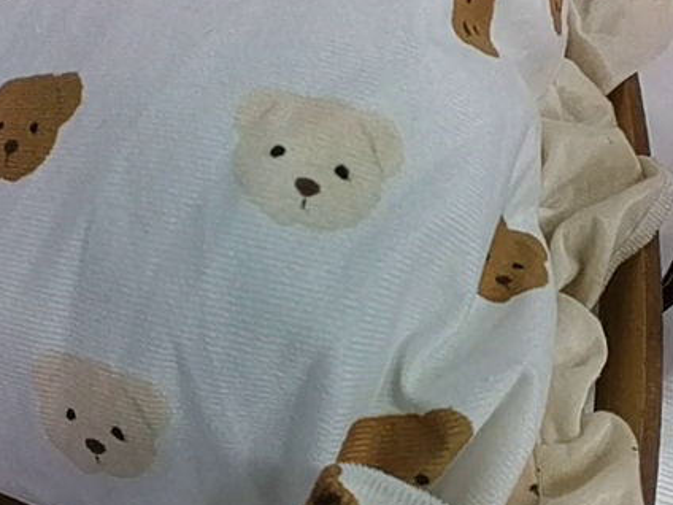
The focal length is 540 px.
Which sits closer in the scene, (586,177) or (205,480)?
(205,480)

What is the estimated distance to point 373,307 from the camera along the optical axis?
115mm

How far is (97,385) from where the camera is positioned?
0.117 m

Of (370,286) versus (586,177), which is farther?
(586,177)

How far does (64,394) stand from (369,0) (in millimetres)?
131

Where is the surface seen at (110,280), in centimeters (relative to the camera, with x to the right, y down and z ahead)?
(-5.4, 0.6, 12.1)

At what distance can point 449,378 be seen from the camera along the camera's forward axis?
0.116 metres

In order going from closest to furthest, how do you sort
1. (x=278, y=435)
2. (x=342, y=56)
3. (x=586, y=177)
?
(x=278, y=435) → (x=342, y=56) → (x=586, y=177)

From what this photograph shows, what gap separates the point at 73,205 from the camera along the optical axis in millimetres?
126

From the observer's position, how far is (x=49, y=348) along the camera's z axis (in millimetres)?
118

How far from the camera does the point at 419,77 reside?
134 millimetres

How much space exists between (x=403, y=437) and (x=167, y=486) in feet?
0.193

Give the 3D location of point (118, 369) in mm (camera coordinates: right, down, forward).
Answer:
(-51, 27, 116)

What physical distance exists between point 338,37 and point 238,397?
94 mm

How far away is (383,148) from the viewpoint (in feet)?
0.415

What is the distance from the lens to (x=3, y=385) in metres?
0.119

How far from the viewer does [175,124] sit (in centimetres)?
12.9

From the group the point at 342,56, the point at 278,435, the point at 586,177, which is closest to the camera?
the point at 278,435

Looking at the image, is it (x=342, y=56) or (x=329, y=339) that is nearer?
(x=329, y=339)

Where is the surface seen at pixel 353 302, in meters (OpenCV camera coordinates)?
(0.004, 0.011, 0.114)

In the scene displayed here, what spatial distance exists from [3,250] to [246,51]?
0.273 ft

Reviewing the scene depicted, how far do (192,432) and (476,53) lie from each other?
127 millimetres

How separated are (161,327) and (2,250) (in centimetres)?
5.4
